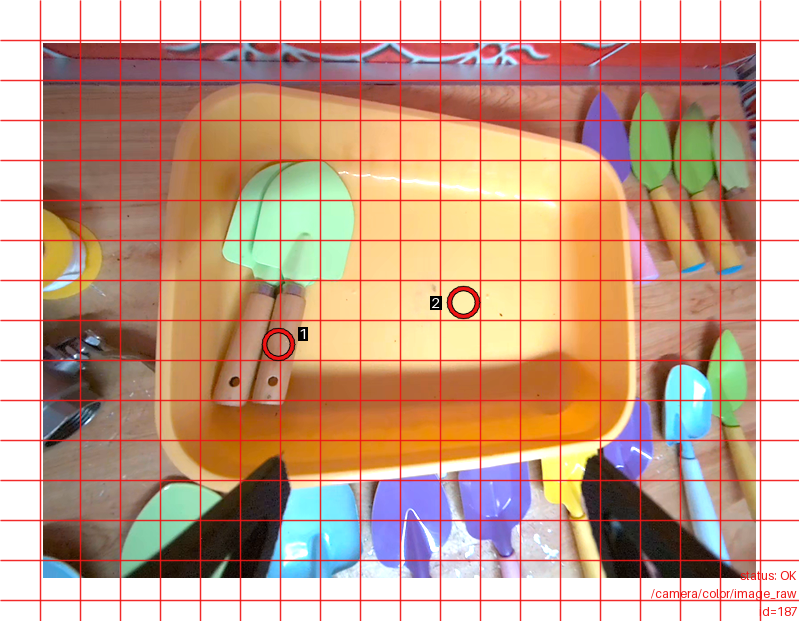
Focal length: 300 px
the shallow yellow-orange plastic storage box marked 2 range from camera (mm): 301
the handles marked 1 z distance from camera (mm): 227
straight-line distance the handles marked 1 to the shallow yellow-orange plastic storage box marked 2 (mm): 168
